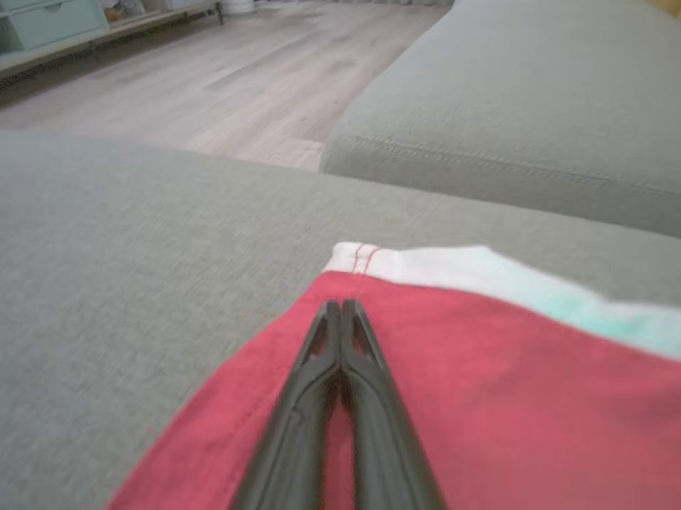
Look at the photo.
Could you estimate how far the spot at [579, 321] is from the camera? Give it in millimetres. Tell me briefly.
129 millimeters from the camera.

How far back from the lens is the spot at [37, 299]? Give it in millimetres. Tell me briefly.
Somewhere near 155 millimeters.

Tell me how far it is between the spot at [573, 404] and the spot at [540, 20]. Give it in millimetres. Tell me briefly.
Roughly 731 millimeters.

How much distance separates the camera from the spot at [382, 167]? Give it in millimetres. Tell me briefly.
Around 387 millimeters.

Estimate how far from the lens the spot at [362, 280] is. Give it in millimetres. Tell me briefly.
Roughly 161 millimeters from the viewpoint.

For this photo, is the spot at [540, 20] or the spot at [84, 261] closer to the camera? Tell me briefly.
The spot at [84, 261], I think.

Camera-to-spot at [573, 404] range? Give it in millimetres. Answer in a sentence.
It's roughly 113 millimeters from the lens.

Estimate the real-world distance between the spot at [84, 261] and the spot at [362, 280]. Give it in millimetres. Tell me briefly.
Estimated: 141 millimeters.

